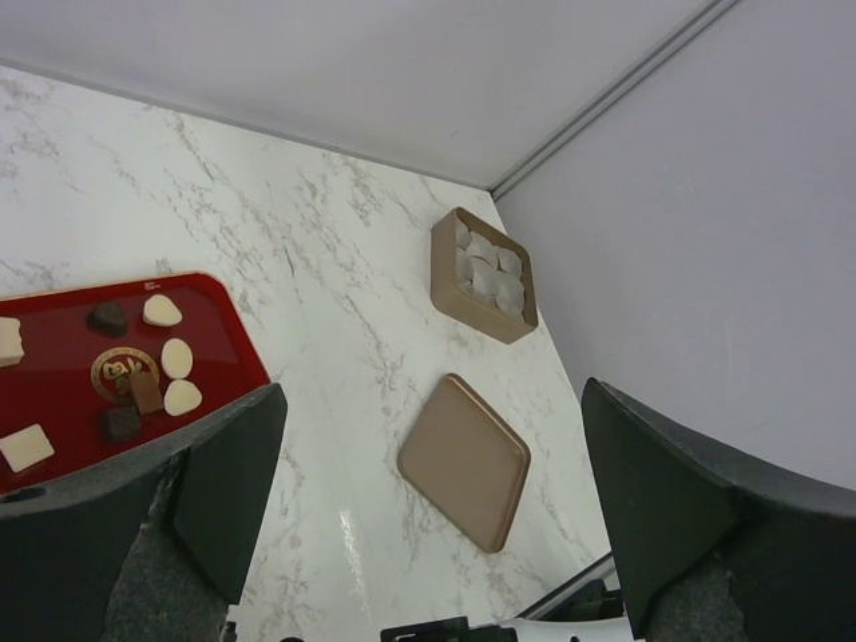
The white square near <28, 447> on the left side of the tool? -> yes
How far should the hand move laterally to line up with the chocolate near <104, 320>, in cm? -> left: 29.7 centimeters
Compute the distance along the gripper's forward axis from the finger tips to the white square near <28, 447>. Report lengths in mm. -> 97 millimeters
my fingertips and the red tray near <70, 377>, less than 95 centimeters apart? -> yes
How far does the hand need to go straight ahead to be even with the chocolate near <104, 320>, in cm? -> 22.1 centimeters
